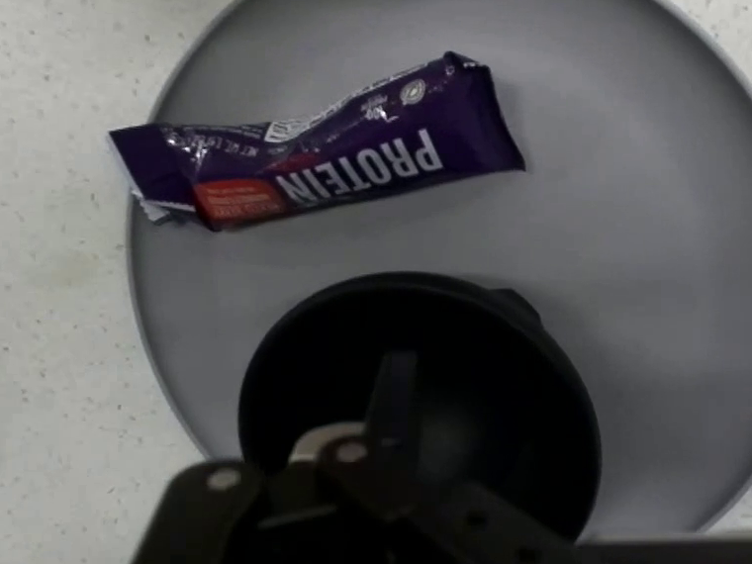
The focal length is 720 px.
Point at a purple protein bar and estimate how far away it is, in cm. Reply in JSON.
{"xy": [352, 159], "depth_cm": 24.7}
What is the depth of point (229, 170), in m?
0.257
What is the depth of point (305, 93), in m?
0.272
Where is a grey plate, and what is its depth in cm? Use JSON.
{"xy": [679, 196], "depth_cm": 25.6}
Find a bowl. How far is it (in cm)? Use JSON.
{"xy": [496, 394], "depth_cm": 22.9}
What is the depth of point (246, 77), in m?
0.271
